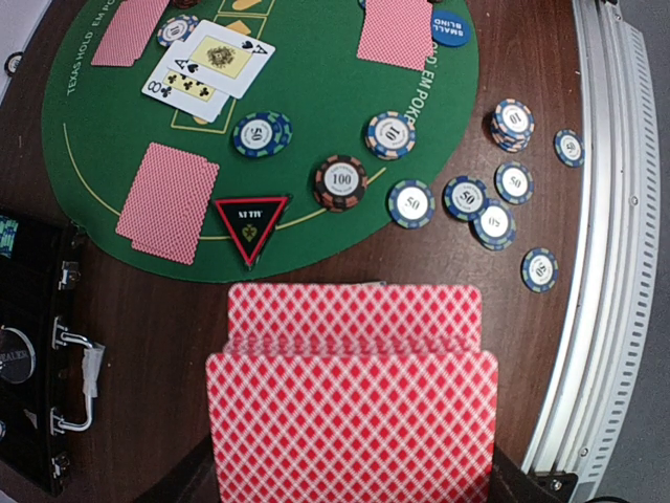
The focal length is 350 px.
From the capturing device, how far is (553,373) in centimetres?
28.4

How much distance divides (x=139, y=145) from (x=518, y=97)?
0.366 m

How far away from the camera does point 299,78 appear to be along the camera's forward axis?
0.933ft

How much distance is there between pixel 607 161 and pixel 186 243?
42.2cm

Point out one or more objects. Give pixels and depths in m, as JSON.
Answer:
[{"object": "metal rail", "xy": [618, 210], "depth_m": 0.290}]

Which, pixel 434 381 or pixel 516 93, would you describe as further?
pixel 516 93

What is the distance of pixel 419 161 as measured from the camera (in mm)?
285

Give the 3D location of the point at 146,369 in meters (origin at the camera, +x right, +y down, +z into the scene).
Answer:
(-0.178, 0.097, 0.273)

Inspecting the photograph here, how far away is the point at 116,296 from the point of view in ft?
0.901

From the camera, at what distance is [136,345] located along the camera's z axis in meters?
0.274

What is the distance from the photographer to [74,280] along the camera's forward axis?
10.20 inches

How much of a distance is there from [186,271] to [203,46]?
0.703 feet

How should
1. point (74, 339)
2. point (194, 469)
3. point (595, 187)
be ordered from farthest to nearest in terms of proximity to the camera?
1. point (595, 187)
2. point (74, 339)
3. point (194, 469)

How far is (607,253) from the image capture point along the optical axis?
0.288m

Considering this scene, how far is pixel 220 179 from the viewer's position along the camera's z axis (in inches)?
10.98

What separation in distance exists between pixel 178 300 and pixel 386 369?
25.8 cm

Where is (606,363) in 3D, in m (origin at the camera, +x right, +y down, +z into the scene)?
(0.270, 0.104, 0.283)

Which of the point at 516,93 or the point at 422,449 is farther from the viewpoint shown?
the point at 516,93
